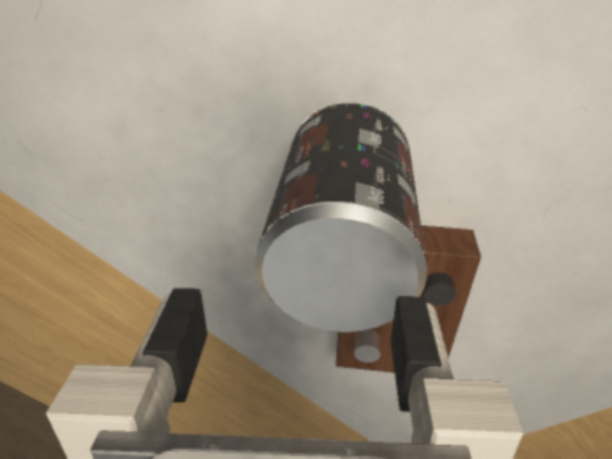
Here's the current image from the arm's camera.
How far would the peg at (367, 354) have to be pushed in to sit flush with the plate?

15 millimetres

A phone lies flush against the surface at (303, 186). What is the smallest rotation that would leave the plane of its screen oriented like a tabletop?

90 deg

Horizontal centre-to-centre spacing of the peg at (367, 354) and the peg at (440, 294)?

75 millimetres

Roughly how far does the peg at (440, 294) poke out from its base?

10 millimetres

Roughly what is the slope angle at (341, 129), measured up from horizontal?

90 deg

